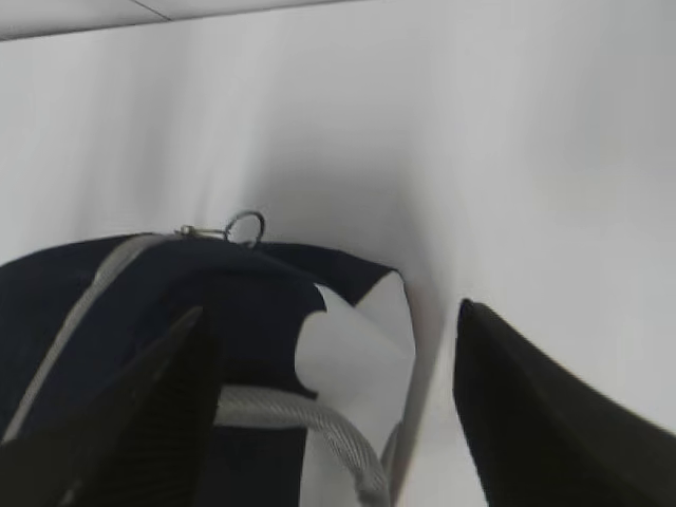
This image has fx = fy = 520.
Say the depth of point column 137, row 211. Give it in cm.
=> About 52.5cm
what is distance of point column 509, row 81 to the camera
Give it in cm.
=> About 33.5cm
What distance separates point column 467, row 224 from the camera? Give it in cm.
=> About 34.2cm
